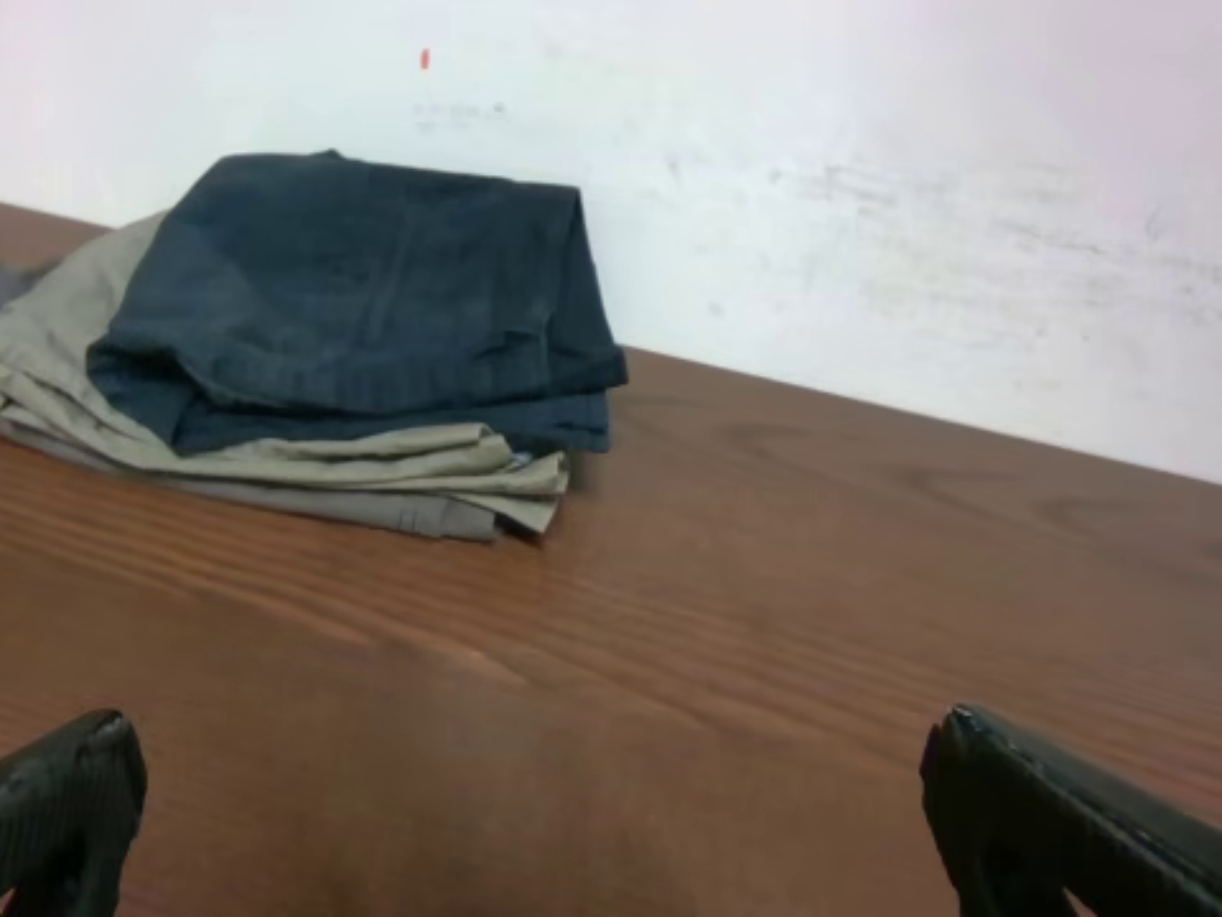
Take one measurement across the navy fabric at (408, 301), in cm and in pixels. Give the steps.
Actual size ≈ 24.5 cm
Edges: (120, 303), (599, 301)
Size in pixels = sqrt((599 - 120)^2 + (303 - 301)^2) = 479 px
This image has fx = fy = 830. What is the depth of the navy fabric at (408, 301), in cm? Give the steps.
Distance from the camera = focal length * actual size / size in pixels = 830 * 24.5 / 479 = 42.5 cm
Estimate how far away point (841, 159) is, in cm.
52.2
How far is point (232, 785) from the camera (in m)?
0.26
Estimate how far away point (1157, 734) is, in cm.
35.5
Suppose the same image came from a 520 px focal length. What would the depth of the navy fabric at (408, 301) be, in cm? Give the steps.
Distance from the camera = focal length * actual size / size in pixels = 520 * 24.5 / 479 = 26.6 cm
